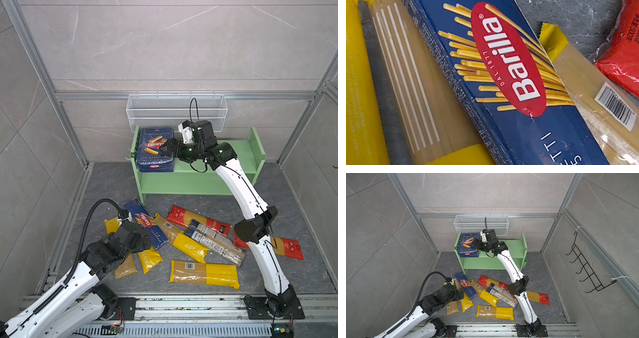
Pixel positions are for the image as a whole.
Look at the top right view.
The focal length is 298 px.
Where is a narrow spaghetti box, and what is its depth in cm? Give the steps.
Location: (502, 80)
Edges: (454, 92), (539, 43)
Size in the image = √((539 - 454)² + (92 - 43)²) = 98 px
Real size ≈ 7.0 cm
Distance = focal length · real size / size in the image = 298 · 7.0 / 98 = 21.3 cm
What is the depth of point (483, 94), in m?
0.204
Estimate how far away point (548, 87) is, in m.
0.212
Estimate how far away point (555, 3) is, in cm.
29.5
